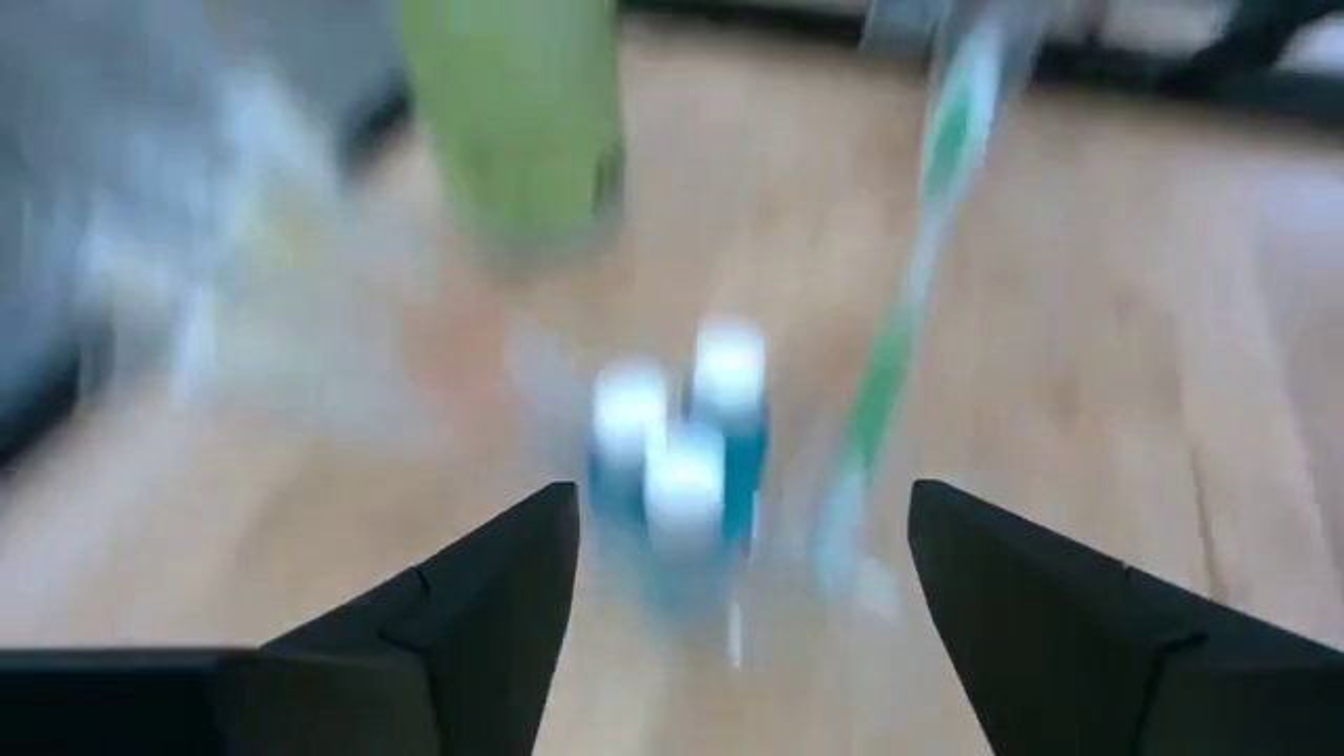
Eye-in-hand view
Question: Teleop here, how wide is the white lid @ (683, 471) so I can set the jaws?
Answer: About 2.1 cm, judging by the image.

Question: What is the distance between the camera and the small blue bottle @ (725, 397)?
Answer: Estimated at 20.4 cm.

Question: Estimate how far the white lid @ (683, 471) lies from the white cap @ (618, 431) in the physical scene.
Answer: 2.4 cm or so.

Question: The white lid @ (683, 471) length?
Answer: close to 3.9 cm

